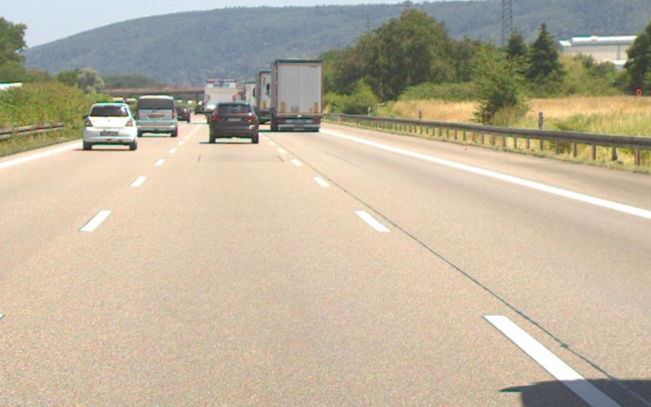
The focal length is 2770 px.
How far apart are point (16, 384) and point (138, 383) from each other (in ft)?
2.19

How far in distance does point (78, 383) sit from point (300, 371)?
4.53 ft

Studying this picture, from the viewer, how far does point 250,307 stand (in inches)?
799

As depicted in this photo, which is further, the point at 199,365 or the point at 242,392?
the point at 199,365

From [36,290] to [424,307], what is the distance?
3508 mm

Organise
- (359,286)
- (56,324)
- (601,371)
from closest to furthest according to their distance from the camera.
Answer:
1. (601,371)
2. (56,324)
3. (359,286)

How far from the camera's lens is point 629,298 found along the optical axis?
21698 mm

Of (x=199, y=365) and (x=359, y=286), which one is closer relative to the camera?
(x=199, y=365)

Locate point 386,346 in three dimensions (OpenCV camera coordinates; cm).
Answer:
(38, 89, 1734)

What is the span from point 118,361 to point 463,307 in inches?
187

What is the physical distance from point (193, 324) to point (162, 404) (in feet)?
16.7

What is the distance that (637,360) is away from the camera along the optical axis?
54.0ft

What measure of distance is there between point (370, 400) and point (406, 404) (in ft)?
0.79

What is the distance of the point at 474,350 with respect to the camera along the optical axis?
1710cm

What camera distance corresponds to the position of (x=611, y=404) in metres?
14.1

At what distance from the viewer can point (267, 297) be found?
21348 mm

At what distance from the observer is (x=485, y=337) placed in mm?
17952

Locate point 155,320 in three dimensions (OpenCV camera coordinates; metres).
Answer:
(-1.18, 0.81, 19.30)

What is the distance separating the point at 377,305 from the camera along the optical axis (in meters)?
20.8

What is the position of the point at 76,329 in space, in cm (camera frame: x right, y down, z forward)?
(-164, 83, 1832)

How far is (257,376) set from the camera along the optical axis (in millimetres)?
15400

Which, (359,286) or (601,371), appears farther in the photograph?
(359,286)

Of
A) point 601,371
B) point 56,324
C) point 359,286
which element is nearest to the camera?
point 601,371
